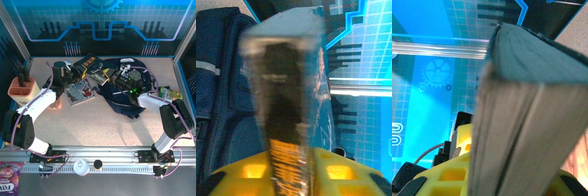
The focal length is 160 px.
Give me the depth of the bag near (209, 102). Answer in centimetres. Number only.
24.9
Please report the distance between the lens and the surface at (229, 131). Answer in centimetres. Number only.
27.7
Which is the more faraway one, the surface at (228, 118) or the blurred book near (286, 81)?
surface at (228, 118)
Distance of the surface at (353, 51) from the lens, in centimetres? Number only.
56.6
